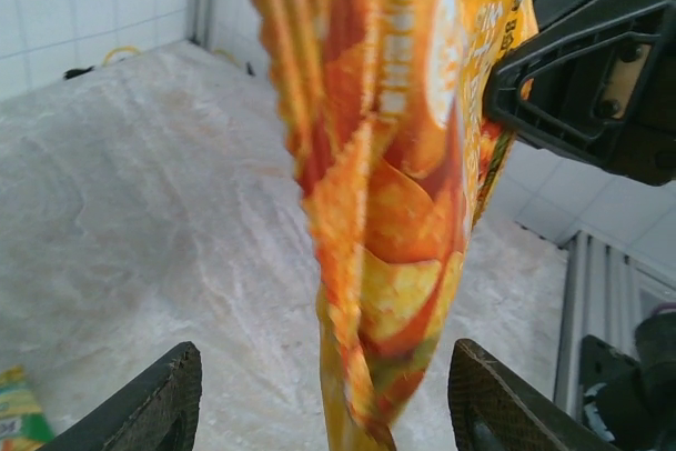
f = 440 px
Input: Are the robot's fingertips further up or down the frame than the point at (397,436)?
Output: up
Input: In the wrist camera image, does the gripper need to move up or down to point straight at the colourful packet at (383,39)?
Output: up
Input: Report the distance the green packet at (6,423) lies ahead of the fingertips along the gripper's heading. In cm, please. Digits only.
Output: 11.5
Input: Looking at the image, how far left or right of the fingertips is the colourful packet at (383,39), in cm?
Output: right by 0.7
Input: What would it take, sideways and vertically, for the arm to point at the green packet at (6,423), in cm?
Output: left by 20.6, down by 17.6
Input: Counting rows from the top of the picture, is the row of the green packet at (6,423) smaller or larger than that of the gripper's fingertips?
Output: larger
